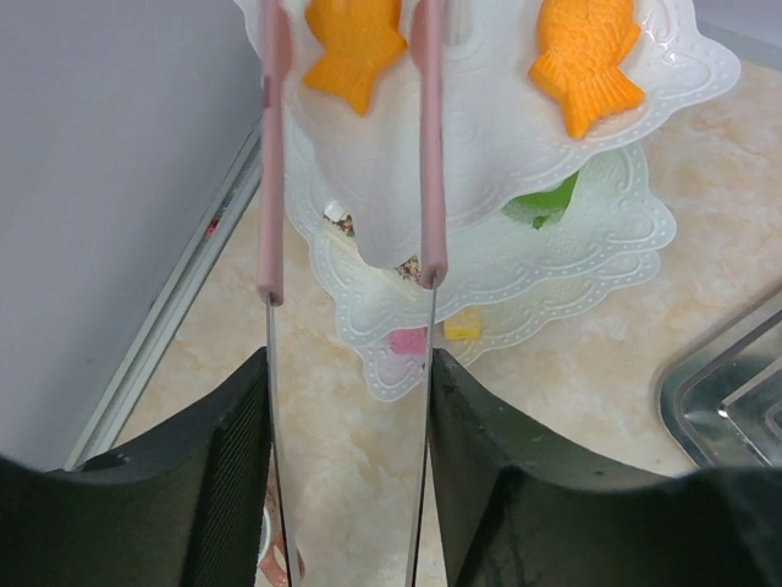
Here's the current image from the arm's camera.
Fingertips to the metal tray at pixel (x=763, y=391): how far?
about 0.397 meters
